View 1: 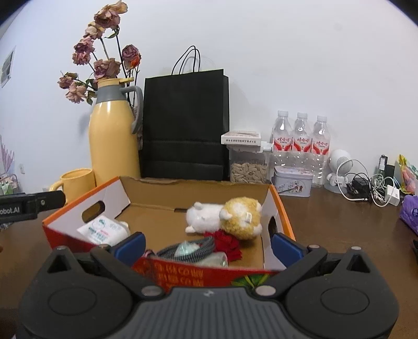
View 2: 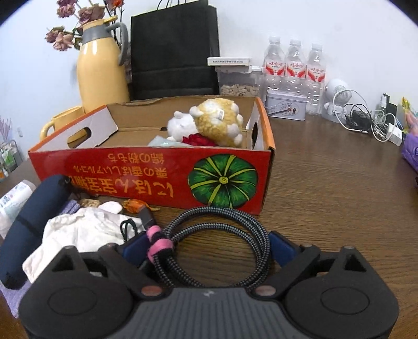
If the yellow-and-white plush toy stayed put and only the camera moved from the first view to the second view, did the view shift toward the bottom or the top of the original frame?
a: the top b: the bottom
b
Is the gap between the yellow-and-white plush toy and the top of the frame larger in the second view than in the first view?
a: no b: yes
a
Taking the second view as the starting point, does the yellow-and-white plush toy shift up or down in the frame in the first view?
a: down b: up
a
